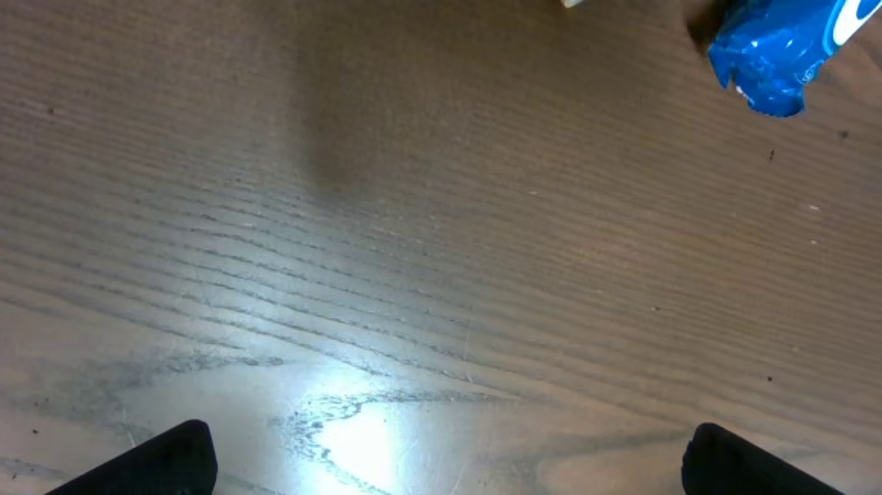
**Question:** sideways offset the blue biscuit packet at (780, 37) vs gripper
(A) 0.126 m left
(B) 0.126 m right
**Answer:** B

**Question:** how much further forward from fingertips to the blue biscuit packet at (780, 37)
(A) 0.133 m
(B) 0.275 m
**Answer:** A

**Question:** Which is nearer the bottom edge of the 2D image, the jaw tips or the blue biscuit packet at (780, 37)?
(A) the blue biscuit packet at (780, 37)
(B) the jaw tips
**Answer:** B

